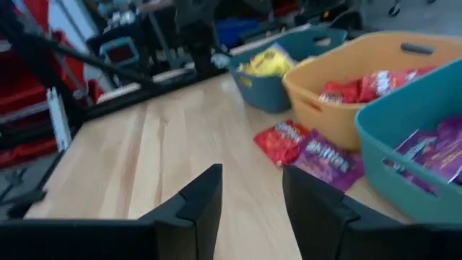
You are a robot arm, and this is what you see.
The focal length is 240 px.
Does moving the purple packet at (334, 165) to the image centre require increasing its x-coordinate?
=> no
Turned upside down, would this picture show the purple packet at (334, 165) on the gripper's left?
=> yes
